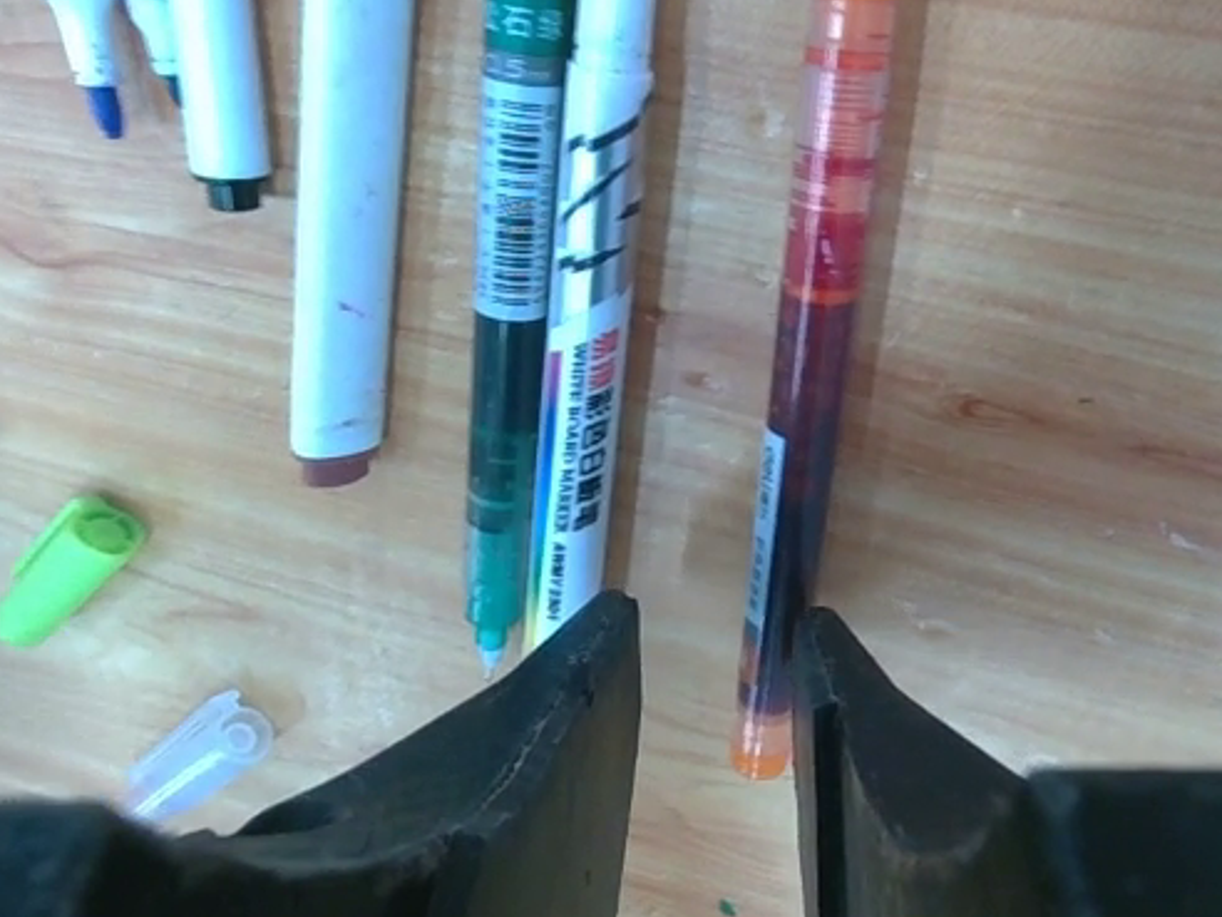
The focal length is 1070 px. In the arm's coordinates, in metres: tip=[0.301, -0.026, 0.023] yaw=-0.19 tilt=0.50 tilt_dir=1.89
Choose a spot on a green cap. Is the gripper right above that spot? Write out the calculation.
Green cap: pixel (95, 535)
Where the gripper would land: (733, 582)
Offset right in the image ~ -0.113 m
Offset up in the image ~ -0.004 m
Image right, in the arm's axes = (cos(yaw), sin(yaw)) = (cos(-0.19), sin(-0.19)) = (0.982, -0.189)
Image up, in the arm's axes = (-sin(yaw), cos(yaw)) = (0.189, 0.982)
Move = offset right * image right + offset up * image up = -0.113 * (0.982, -0.189) + (-0.004) * (0.189, 0.982) = (-0.112, 0.017) m
Target = tip + move = (0.301, -0.026) + (-0.112, 0.017) = (0.189, -0.009) m
Distance to move = sqrt((-0.112)**2 + 0.017**2) = 0.113 m
Lined up (within 0.02 m)? 0.113 >= 0.02, so no
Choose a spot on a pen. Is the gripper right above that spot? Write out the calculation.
Pen: pixel (848, 6)
Where the gripper would land: (733, 582)
Offset right in the image ~ 0.017 m
Offset up in the image ~ 0.078 m
Image right, in the arm's axes = (cos(yaw), sin(yaw)) = (cos(-0.19), sin(-0.19)) = (0.982, -0.189)
Image up, in the arm's axes = (-sin(yaw), cos(yaw)) = (0.189, 0.982)
Move = offset right * image right + offset up * image up = 0.017 * (0.982, -0.189) + 0.078 * (0.189, 0.982) = (0.031, 0.073) m
Target = tip + move = (0.301, -0.026) + (0.031, 0.073) = (0.332, 0.047) m
Distance to move = sqrt(0.031**2 + 0.073**2) = 0.079 m
Lined up (within 0.02 m)? 0.079 >= 0.02, so no
